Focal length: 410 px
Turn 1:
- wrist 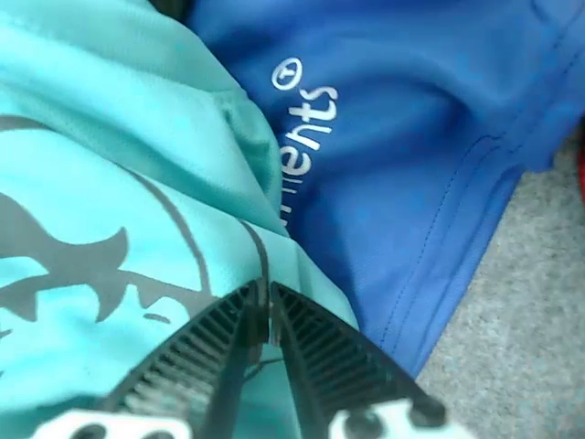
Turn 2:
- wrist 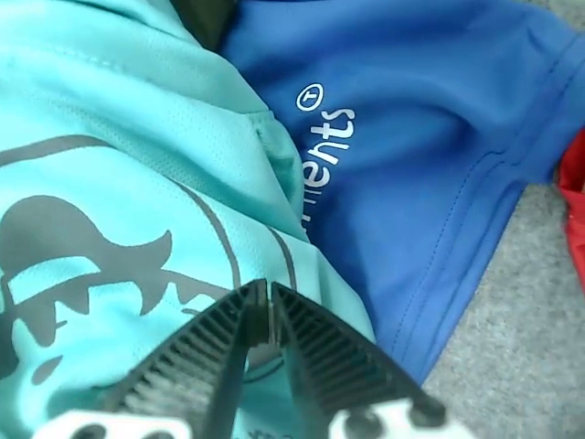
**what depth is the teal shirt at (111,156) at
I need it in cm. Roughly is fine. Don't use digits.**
Twelve centimetres

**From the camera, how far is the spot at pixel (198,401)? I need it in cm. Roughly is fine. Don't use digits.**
Eight centimetres

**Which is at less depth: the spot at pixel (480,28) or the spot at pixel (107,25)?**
The spot at pixel (107,25)

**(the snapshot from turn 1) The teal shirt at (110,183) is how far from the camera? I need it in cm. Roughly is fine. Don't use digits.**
Ten centimetres

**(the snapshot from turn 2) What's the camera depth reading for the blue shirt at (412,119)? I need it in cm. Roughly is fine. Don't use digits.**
Sixteen centimetres

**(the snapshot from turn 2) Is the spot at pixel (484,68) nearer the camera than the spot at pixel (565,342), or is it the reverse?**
The spot at pixel (484,68)

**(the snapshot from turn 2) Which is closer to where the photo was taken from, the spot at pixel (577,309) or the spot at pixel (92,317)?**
The spot at pixel (92,317)

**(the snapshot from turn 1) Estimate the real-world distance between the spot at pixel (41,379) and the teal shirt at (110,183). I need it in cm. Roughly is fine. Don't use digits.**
Five centimetres

